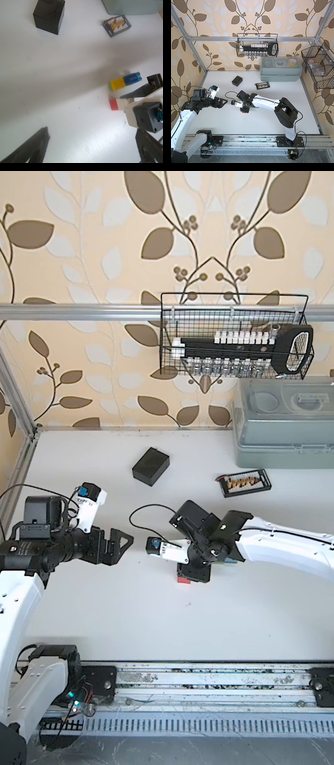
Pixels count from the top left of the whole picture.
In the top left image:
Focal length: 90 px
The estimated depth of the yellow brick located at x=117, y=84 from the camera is 28.5 cm.
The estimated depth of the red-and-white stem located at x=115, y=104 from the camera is 27.8 cm.
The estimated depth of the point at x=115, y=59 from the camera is 35.2 cm.
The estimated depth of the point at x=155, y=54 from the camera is 42.6 cm.
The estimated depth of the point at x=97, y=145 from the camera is 25.4 cm.
